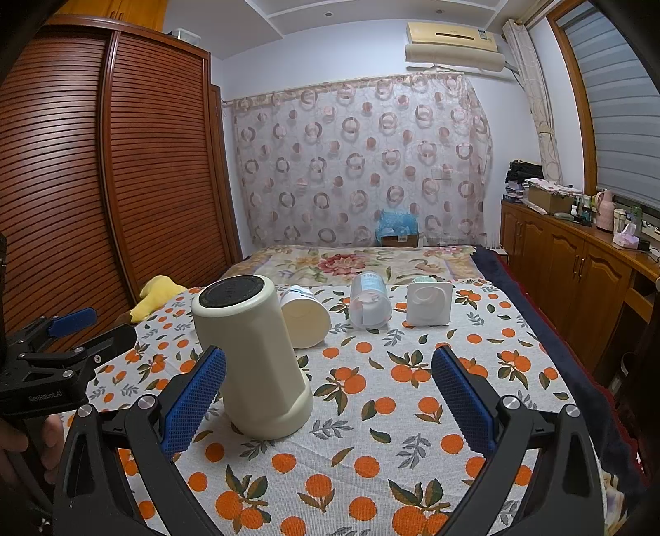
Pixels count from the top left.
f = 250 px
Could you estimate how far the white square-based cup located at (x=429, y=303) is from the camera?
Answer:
0.327 m.
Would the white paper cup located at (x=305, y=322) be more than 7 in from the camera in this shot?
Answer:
Yes.
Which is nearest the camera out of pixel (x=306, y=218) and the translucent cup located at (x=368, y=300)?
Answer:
The translucent cup located at (x=368, y=300).
